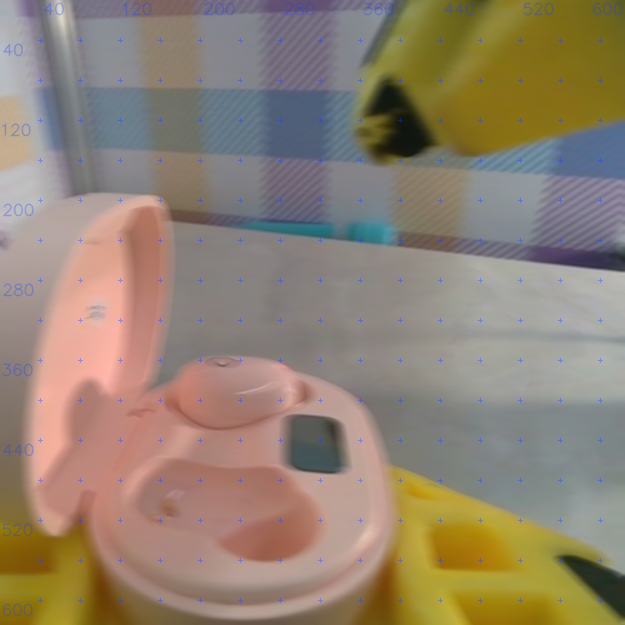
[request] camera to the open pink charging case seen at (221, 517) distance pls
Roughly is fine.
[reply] roughly 67 mm
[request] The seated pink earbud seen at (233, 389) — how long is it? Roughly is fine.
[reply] roughly 21 mm
